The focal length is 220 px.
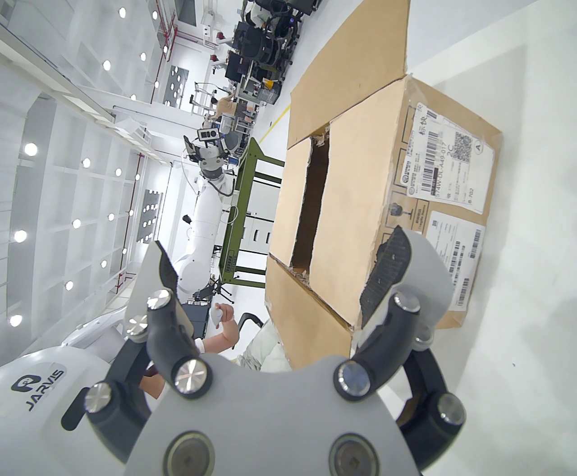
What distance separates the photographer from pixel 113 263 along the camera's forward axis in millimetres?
6327

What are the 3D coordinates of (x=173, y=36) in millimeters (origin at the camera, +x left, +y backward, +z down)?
(3093, -5875, -5615)

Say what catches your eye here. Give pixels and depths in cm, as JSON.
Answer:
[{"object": "green metal stand", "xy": [244, 217], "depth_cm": 104.0}, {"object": "box wall", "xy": [352, 190], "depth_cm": 23.1}]

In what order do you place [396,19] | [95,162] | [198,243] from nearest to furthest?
[396,19] → [198,243] → [95,162]

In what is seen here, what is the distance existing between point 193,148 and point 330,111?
0.417 meters

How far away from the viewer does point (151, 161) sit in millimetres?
6805

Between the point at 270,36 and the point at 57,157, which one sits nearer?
the point at 270,36

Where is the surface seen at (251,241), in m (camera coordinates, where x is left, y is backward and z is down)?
(0.305, -2.225, 0.129)

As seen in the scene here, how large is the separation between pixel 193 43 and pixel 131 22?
5.590 feet

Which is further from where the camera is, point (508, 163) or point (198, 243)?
point (198, 243)

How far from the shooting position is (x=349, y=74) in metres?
0.249

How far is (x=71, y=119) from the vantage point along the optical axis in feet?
13.667

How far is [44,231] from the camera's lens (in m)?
4.019

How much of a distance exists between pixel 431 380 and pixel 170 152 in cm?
780.1

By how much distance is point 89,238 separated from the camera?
208.33 inches

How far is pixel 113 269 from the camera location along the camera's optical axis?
6316 millimetres

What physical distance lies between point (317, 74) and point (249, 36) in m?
4.095

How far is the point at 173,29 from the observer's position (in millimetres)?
5782
